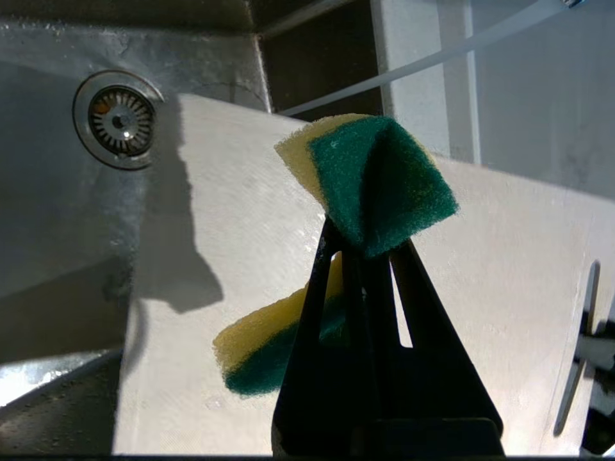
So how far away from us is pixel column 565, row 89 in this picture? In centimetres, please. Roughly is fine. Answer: 56
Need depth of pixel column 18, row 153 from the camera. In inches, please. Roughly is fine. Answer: 17
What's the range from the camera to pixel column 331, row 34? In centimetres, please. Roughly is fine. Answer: 57
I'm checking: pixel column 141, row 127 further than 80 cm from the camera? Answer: No.
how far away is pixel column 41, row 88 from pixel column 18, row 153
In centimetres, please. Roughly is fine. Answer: 7
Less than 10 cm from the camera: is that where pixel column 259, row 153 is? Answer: No.
